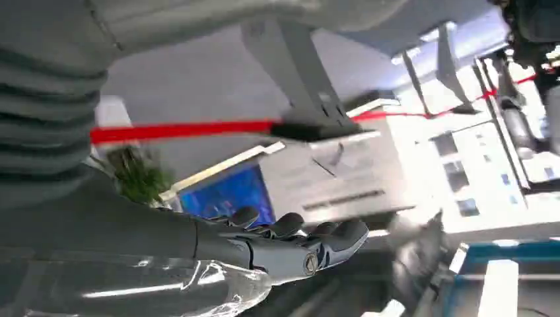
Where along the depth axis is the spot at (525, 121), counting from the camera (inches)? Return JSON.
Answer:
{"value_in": 61.7}
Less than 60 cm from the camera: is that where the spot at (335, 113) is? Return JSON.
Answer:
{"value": false}
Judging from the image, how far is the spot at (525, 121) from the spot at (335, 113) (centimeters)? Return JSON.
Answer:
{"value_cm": 127.0}
